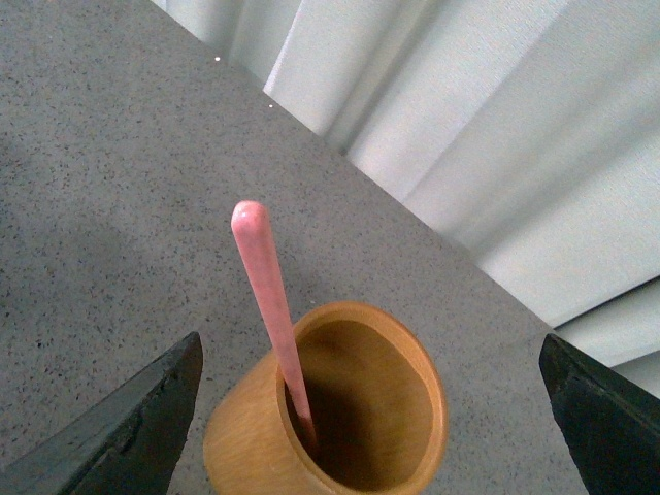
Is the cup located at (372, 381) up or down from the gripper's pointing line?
Down.
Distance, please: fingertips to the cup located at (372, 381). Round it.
0.12 m.
